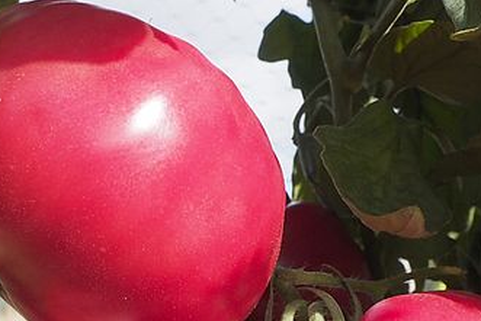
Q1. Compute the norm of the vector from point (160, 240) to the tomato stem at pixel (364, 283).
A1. About 3.4 inches apart.

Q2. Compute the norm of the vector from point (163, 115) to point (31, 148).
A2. About 1.3 inches apart.

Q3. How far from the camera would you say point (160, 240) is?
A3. Close to 18.2 inches.

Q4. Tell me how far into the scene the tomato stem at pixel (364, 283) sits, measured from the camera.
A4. The camera is 20.8 inches from the tomato stem at pixel (364, 283).

